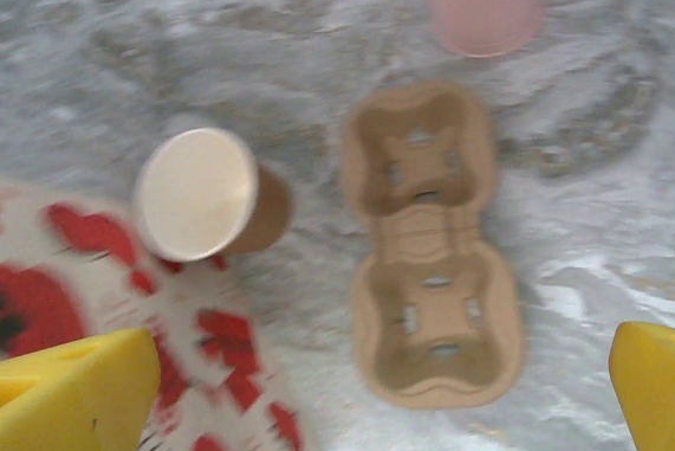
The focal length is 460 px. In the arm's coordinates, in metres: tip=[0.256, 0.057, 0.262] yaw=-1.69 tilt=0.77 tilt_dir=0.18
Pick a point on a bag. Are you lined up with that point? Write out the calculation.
Bag: at (59, 287)
Spot straight below the gripper: (480, 321)
Gap right in the image ≈ -0.182 m
Gap up in the image ≈ 0.022 m
Image right, in the arm's axes = (cos(yaw), sin(yaw)) = (cos(-1.69), sin(-1.69)) = (-0.119, -0.993)
Image up, in the arm's axes = (-sin(yaw), cos(yaw)) = (0.993, -0.119)
Move = gap right × image right + gap up × image up = -0.182 × (-0.119, -0.993) + 0.022 × (0.993, -0.119) = (0.044, 0.178) m
Target = tip + move = (0.256, 0.057) + (0.044, 0.178) = (0.300, 0.235) m
Distance to move = √(0.044² + 0.178²) = 0.183 m
Lined up (within 0.02 m)? 0.183 ≥ 0.02, so no
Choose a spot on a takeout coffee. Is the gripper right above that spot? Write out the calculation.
Takeout coffee: at (203, 195)
Spot straight below the gripper: (480, 321)
Gap right in the image ≈ -0.203 m
Gap up in the image ≈ 0.098 m
Image right, in the arm's axes = (cos(yaw), sin(yaw)) = (cos(-1.69), sin(-1.69)) = (-0.119, -0.993)
Image up, in the arm's axes = (-sin(yaw), cos(yaw)) = (0.993, -0.119)
Move = gap right × image right + gap up × image up = -0.203 × (-0.119, -0.993) + 0.098 × (0.993, -0.119) = (0.121, 0.190) m
Target = tip + move = (0.256, 0.057) + (0.121, 0.190) = (0.377, 0.247) m
Distance to move = √(0.121² + 0.190²) = 0.225 m
Lined up (within 0.02 m)? 0.225 ≥ 0.02, so no
